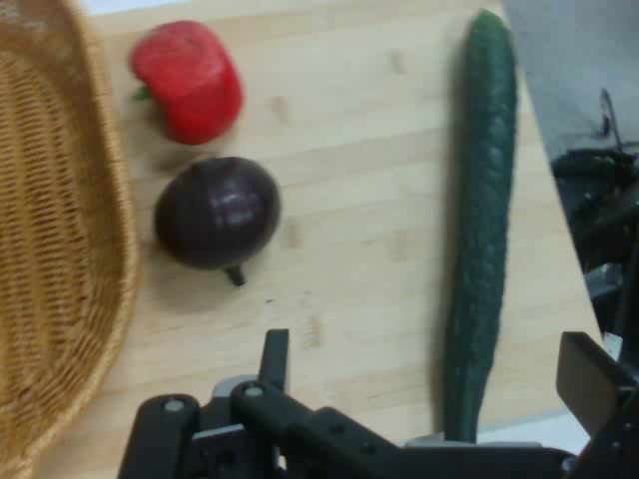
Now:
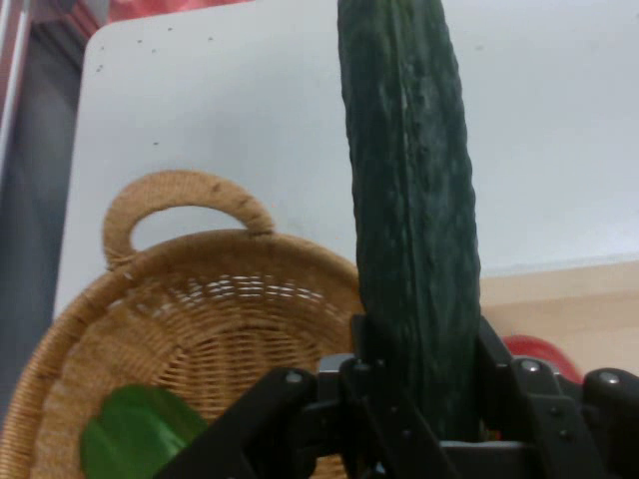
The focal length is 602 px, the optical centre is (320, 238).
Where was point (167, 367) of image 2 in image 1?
out of view
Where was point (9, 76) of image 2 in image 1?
out of view
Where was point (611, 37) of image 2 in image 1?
out of view
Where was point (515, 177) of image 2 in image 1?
out of view
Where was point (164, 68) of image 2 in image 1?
out of view
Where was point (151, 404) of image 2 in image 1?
out of view
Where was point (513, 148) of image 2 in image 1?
out of view
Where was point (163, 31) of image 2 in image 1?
out of view
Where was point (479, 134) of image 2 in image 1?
out of view
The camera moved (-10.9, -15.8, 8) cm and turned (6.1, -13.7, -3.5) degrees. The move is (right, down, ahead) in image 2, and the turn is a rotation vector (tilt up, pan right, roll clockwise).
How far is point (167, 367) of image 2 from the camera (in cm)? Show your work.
In image 1: out of view, so can't triangulate
Depth by eye ~ 41.6 cm
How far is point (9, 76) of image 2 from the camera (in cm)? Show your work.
In image 1: out of view, so can't triangulate
Depth by eye ~ 52.4 cm
